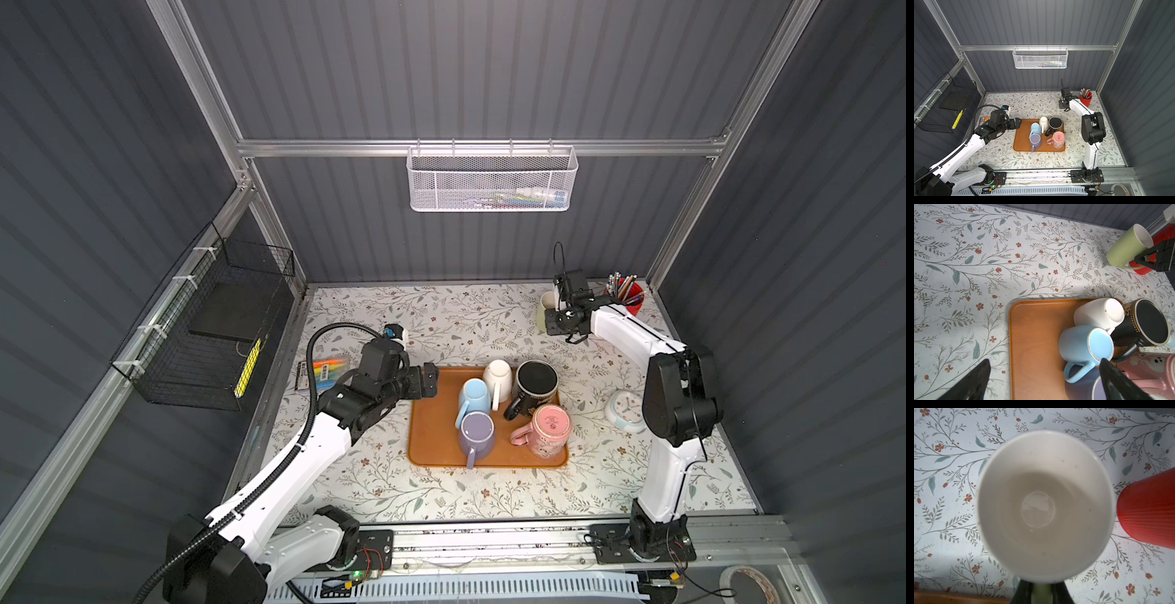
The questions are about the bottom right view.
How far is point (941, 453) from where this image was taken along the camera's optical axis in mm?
198

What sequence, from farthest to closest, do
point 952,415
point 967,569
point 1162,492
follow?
1. point 952,415
2. point 967,569
3. point 1162,492

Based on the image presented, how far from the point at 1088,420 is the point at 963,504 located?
11.12 inches

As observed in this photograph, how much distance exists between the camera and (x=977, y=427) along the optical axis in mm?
206

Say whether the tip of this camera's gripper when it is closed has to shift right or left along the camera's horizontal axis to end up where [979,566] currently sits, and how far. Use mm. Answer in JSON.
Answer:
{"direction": "left", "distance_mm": 106}

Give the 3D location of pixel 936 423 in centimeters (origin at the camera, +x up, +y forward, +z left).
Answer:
(14.8, 20.2, 20.8)

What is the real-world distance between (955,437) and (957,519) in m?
0.145

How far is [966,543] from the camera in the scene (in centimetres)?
18.6

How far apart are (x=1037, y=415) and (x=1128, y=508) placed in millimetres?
230

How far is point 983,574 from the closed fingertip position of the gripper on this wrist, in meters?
0.144

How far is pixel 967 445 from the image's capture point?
7.94 inches

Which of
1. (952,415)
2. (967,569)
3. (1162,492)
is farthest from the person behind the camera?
(952,415)

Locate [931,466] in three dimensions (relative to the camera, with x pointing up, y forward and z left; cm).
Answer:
(6.8, 19.4, 20.8)

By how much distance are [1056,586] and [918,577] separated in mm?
248

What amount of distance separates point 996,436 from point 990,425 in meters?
0.025

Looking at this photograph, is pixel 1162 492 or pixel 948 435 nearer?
pixel 1162 492

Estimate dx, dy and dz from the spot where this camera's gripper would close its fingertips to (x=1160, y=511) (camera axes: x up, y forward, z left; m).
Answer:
(0.042, 0.039, -0.141)

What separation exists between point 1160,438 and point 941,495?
43.1cm

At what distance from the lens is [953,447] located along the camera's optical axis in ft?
0.655

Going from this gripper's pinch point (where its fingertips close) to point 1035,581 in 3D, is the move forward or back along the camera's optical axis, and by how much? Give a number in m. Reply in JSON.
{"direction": "back", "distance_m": 0.035}

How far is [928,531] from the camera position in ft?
0.605

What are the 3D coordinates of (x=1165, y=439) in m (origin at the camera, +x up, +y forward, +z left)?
(0.125, 0.223, -0.243)

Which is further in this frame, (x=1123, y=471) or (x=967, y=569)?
(x=1123, y=471)

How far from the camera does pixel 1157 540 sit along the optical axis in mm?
153

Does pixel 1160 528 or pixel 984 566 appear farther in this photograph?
pixel 984 566

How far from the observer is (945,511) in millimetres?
189

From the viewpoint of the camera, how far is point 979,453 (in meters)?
0.201
